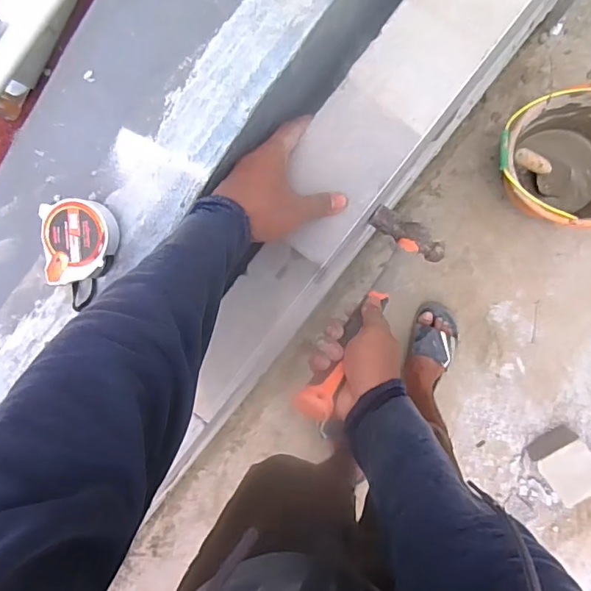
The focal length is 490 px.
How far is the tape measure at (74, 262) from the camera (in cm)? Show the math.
Edge pixels: (77, 198), (77, 312)
Real size across the view ≈ 10.5 cm
Size in pixels = 312 - 198 = 114 px
Distance from the camera = focal length * real size / size in pixels = 490 * 10.5 / 114 = 45.1 cm
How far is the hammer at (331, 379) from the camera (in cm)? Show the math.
Edge pixels: (422, 223), (294, 405)
Real size across the view ≈ 25.6 cm
Size in pixels = sqrt((422 - 294)^2 + (405 - 223)^2) = 223 px
Distance from the camera = focal length * real size / size in pixels = 490 * 25.6 / 223 = 56.3 cm
